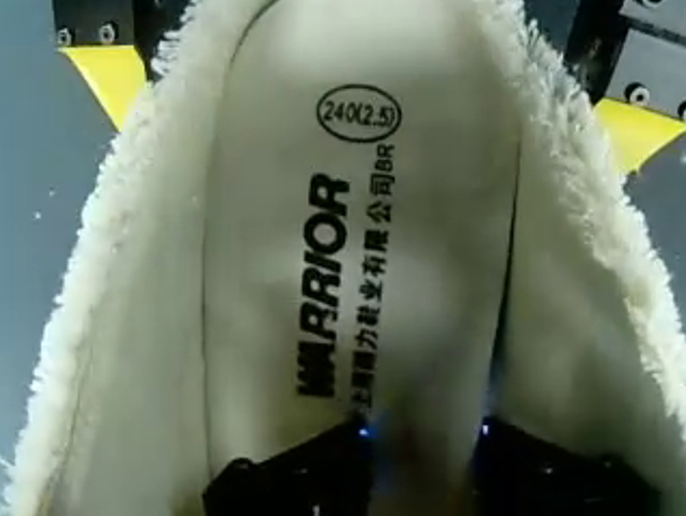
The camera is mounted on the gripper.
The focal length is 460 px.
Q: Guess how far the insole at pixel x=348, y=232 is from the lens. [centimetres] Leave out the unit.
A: 9.8
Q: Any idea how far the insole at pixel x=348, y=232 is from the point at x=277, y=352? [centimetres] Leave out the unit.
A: 3.3
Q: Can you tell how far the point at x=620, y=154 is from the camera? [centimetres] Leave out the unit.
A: 7.1
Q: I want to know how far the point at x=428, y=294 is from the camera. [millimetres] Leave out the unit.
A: 97
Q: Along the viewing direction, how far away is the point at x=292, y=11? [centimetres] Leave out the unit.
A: 8.9
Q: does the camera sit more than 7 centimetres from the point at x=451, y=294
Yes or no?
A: yes
